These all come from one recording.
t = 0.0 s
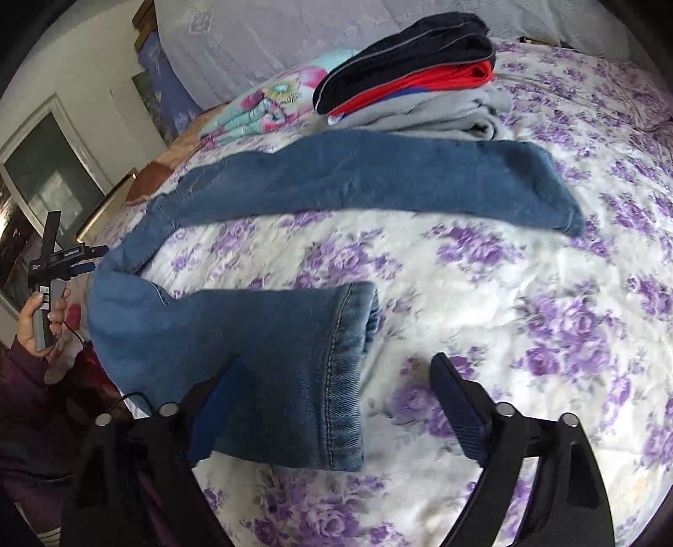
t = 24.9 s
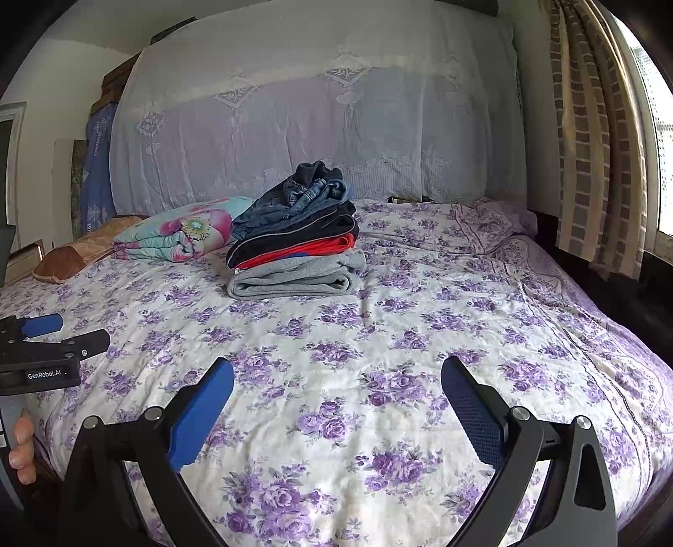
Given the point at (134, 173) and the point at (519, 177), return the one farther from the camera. The point at (134, 173)
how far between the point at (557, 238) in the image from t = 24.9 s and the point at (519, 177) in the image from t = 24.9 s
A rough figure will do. 14 inches
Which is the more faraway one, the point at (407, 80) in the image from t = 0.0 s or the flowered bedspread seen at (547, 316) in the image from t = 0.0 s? The point at (407, 80) in the image from t = 0.0 s
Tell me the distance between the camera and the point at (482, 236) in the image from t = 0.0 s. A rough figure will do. 6 inches
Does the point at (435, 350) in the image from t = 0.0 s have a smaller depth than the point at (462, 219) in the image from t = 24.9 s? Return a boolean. True
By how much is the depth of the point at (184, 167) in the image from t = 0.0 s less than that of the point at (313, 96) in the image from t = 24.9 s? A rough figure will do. 6 inches
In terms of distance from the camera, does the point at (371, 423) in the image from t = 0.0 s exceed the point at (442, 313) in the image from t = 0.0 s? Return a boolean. False
